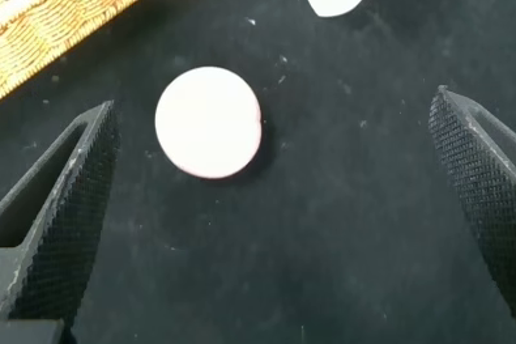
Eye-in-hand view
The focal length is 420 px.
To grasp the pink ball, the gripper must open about 6.3 cm.
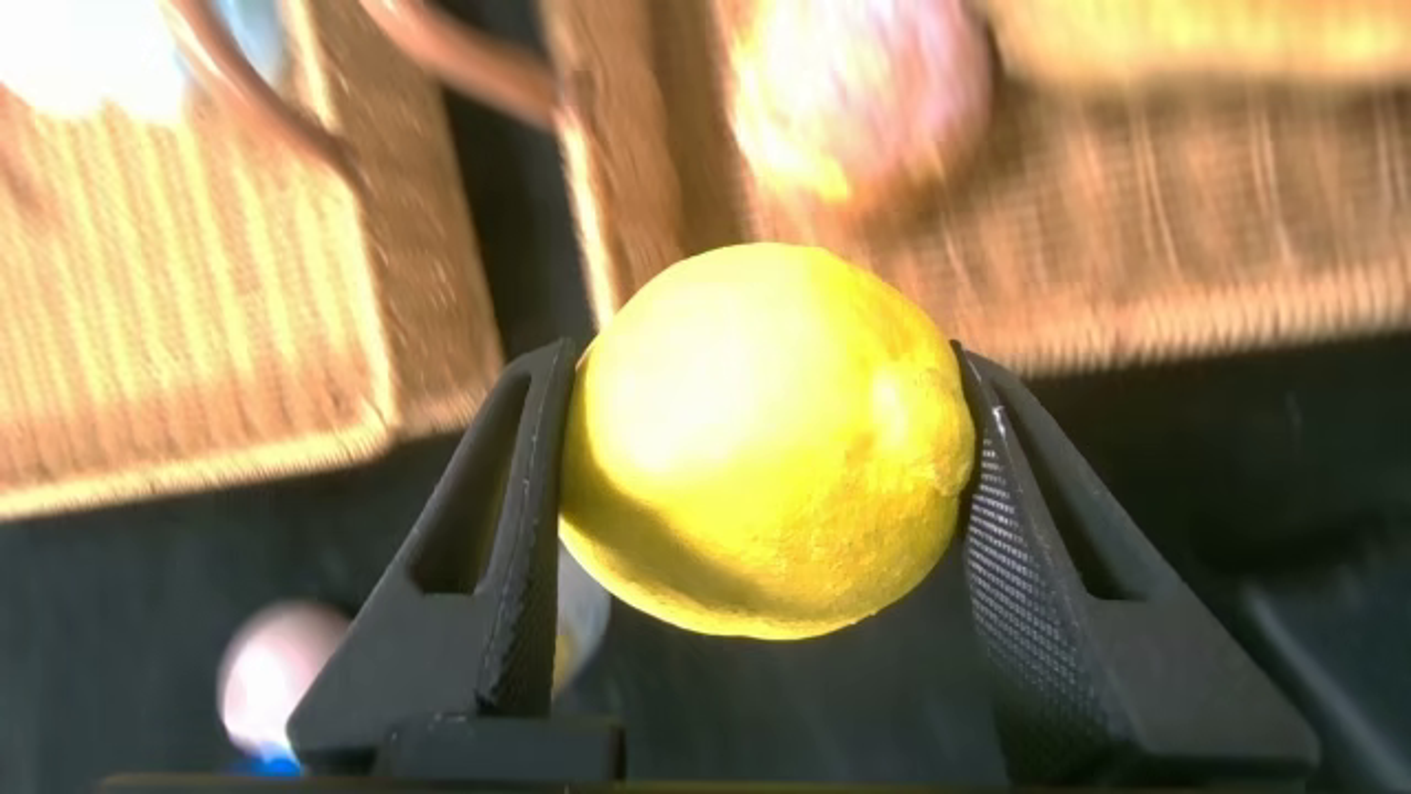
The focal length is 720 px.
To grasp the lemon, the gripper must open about 6.1 cm.
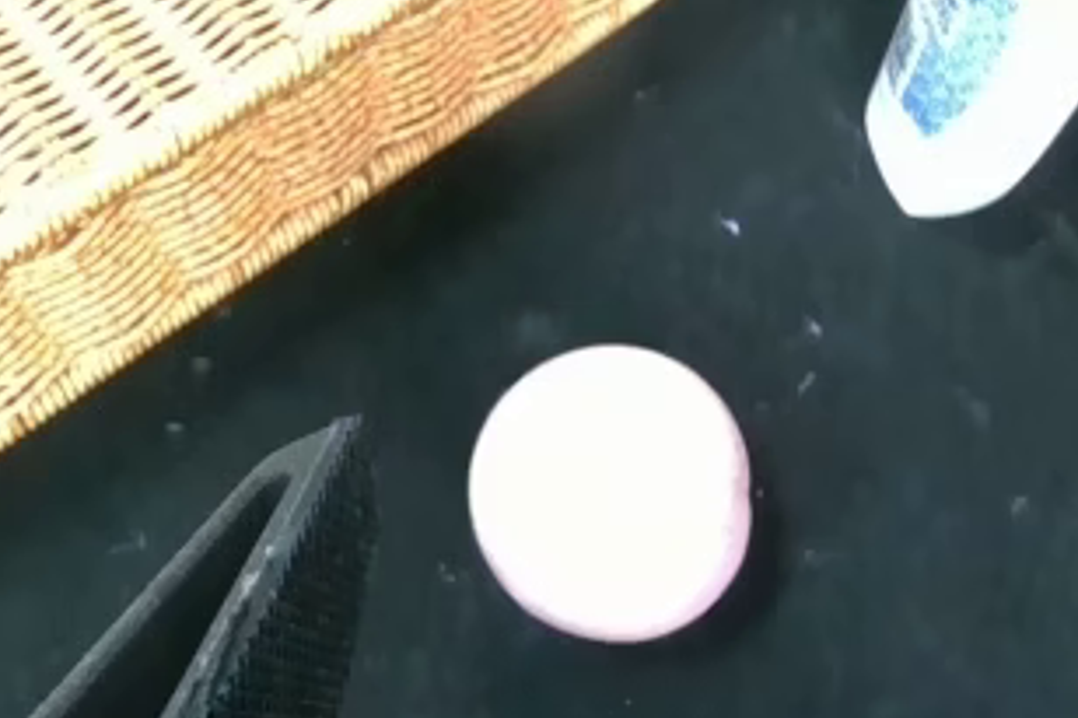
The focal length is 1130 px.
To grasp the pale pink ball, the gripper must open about 6.3 cm.
